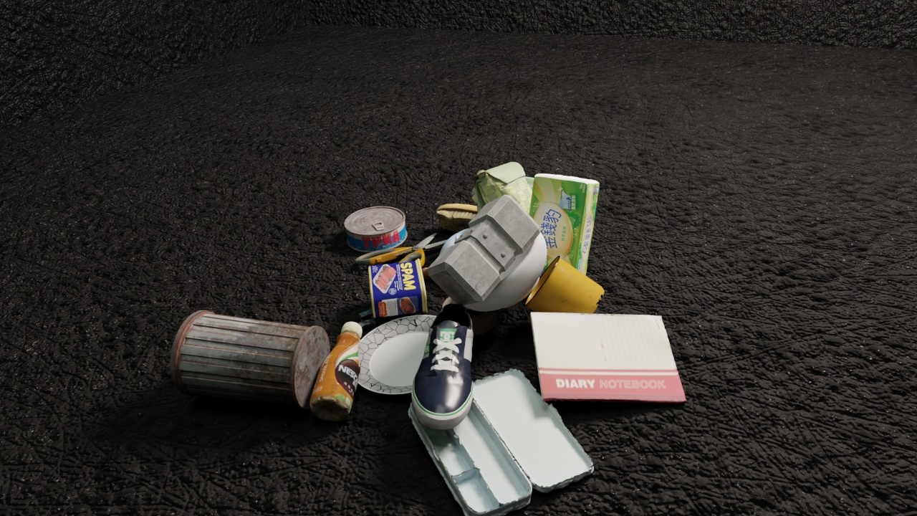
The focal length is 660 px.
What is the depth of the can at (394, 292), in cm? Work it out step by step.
Edges: (370, 292), (425, 286)
Actual size across the line of sight ≈ 9.8 cm
Apparent size = √((425 - 370)² + (292 - 286)²) = 55 px
Depth = focal length × actual size / apparent size = 660 × 9.8 / 55 = 117.6 cm
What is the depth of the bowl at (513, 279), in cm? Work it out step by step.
Edges: (468, 309), (543, 235)
Actual size across the line of sight ≈ 17.6 cm
Apparent size = √((543 - 468)² + (309 - 235)²) = 105 px
Depth = focal length × actual size / apparent size = 660 × 17.6 / 105 = 110.6 cm
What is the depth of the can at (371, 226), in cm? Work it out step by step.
Edges: (344, 229), (406, 229)
Actual size across the line of sight ≈ 13.2 cm
Apparent size = 406 - 344 = 62 px
Depth = focal length × actual size / apparent size = 660 × 13.2 / 62 = 140.5 cm
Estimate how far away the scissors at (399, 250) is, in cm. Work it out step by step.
Edges: (363, 264), (445, 241)
Actual size across the line of sight ≈ 17.1 cm
Apparent size = √((445 - 363)² + (264 - 241)²) = 85 px
Depth = focal length × actual size / apparent size = 660 × 17.1 / 85 = 132.8 cm
